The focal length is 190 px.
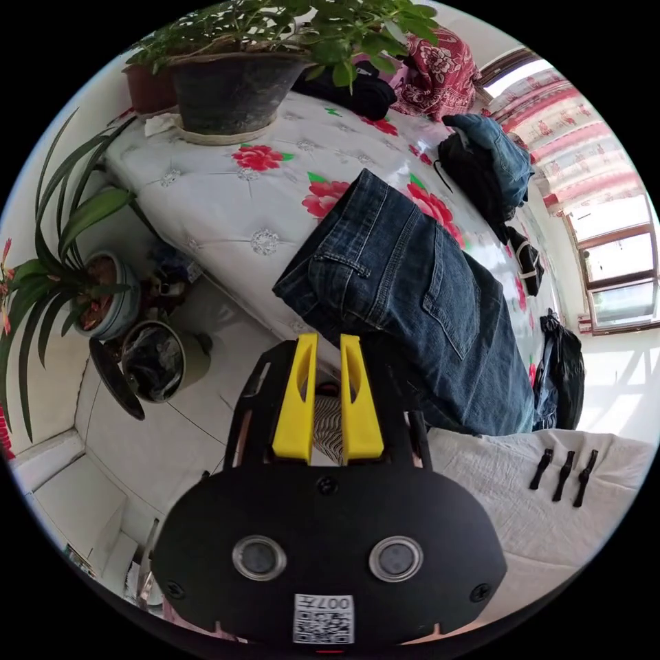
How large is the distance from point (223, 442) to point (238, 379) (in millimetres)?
379

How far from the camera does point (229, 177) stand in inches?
7.88

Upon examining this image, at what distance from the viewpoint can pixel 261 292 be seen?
0.762 feet

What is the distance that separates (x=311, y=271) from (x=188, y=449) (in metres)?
1.213

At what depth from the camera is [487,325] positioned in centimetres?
30.6

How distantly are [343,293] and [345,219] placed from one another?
0.122 metres

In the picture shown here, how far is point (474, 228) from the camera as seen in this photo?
1.415ft

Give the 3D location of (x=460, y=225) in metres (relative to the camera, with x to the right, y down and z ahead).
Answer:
(0.336, -0.288, 0.393)

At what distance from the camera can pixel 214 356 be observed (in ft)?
3.072

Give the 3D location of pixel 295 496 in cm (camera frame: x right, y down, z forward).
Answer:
(-1.0, 4.5, 4.3)

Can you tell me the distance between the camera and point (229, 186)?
201mm

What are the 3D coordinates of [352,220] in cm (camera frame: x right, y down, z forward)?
(2.7, -15.7, 23.6)

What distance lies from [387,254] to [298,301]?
0.434ft

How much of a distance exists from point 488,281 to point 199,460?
1.441m

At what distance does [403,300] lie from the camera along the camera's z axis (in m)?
0.215

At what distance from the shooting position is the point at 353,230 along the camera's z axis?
0.759 feet

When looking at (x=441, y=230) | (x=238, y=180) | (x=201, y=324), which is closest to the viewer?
(x=238, y=180)

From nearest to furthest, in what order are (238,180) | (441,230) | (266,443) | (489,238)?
(266,443), (238,180), (441,230), (489,238)

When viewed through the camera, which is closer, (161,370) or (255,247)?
(255,247)

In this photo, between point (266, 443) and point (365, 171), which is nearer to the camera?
point (266, 443)

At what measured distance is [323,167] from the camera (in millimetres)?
260

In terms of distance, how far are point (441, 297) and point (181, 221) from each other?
38.1 centimetres

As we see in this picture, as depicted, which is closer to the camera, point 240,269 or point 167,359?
point 240,269
